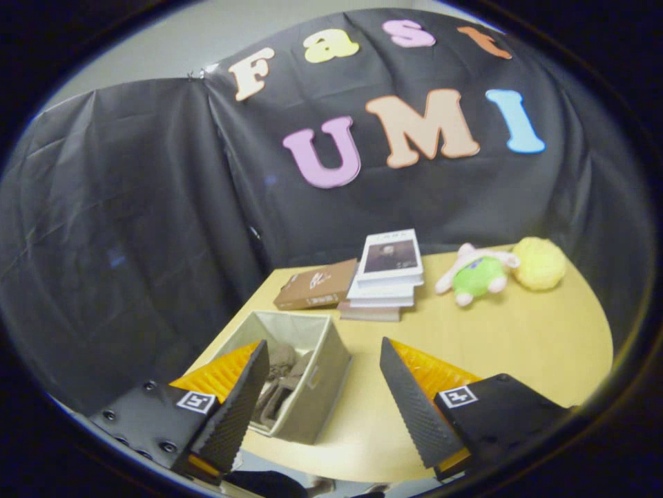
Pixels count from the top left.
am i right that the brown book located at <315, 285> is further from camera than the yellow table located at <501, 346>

yes

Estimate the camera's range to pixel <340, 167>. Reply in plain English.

The z-distance from the camera to pixel <340, 167> is 862 millimeters.

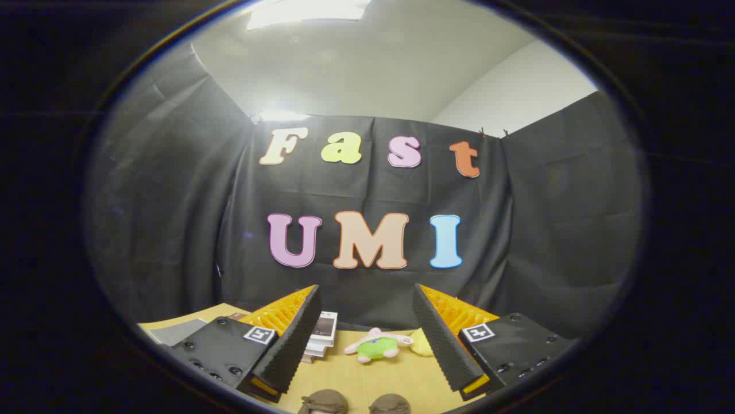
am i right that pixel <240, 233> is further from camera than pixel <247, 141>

no

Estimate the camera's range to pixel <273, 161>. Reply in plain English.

The z-distance from the camera to pixel <273, 161> is 1040 millimeters.

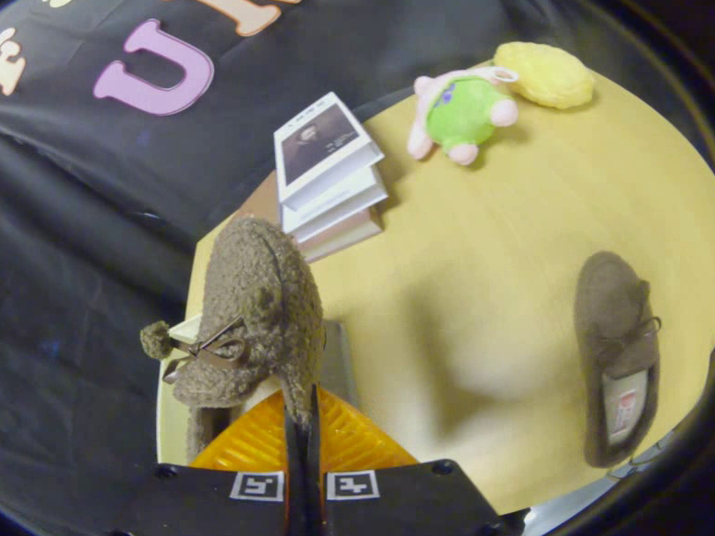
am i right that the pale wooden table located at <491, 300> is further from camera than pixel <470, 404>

yes

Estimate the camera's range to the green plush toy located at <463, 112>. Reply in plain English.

The z-distance from the camera to the green plush toy located at <463, 112> is 332 millimeters.

